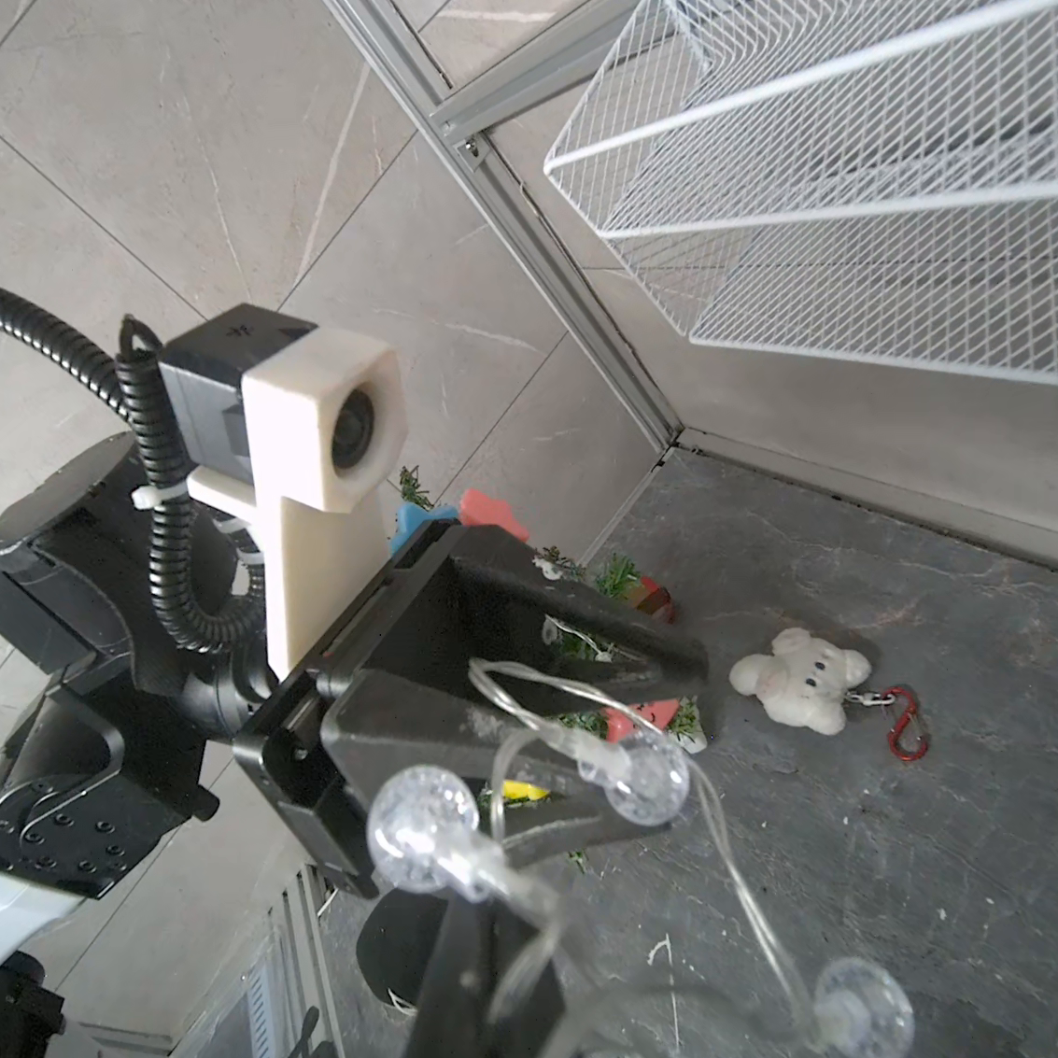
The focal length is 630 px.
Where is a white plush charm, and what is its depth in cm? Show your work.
Pixel: (800, 679)
Opposite edges: (776, 721), (816, 638)
Size in the image = √((816 − 776)² + (721 − 638)²) = 92 px
Physical size ≈ 7.0 cm
Distance from the camera = focal length × physical size / size in the image = 630 × 7.0 / 92 = 47.9 cm
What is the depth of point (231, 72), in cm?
53.2
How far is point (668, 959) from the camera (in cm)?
47.6
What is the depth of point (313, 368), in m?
0.129
